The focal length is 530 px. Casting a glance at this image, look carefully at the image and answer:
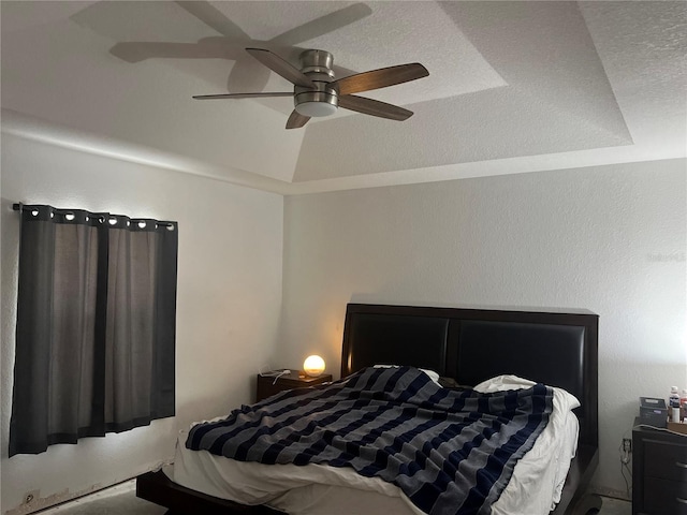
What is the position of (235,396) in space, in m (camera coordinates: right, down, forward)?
(-0.95, 1.23, 4.70)

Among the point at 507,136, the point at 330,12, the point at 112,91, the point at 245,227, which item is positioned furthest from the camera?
the point at 245,227

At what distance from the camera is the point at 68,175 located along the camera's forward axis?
11.2 feet

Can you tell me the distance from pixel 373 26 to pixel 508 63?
0.72 meters

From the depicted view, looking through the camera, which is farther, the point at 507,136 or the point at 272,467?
the point at 507,136

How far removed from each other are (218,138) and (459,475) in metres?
2.58

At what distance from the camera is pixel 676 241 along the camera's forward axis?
3482 millimetres

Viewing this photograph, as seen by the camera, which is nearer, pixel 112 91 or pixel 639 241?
pixel 112 91

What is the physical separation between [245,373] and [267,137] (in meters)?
2.15

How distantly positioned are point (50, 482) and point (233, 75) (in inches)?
107

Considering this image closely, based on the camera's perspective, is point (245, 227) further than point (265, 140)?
Yes

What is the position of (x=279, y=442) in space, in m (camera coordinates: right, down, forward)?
(-0.32, 0.94, 2.69)

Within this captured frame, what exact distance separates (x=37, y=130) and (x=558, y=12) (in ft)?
9.02

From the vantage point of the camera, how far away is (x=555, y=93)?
9.73 feet

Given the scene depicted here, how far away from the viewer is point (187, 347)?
167 inches

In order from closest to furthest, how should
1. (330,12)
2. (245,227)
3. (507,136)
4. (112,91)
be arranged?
(330,12) → (112,91) → (507,136) → (245,227)

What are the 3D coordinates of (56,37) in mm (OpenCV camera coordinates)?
(-1338, -1028, 2480)

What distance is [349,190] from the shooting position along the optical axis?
4867 millimetres

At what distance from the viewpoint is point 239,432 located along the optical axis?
282 centimetres

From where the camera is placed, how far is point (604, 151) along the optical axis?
3.40 metres

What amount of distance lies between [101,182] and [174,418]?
6.13 ft

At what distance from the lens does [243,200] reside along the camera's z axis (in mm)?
4785

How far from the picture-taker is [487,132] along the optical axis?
3557mm
